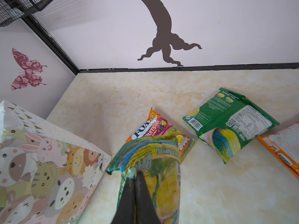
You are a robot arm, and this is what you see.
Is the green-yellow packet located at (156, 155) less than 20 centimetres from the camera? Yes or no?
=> Yes.
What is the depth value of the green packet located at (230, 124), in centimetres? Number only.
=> 31.4
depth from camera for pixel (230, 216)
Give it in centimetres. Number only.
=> 26.6
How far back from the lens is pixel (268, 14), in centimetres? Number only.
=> 34.4
